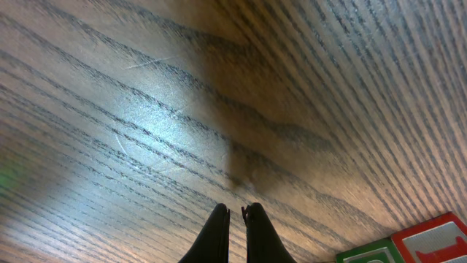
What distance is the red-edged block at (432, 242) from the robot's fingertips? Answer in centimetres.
9.2 centimetres
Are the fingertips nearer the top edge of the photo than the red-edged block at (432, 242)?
Yes
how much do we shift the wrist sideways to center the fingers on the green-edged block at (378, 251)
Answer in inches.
Right 2.8 inches
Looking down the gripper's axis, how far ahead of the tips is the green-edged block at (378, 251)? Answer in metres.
0.008 metres
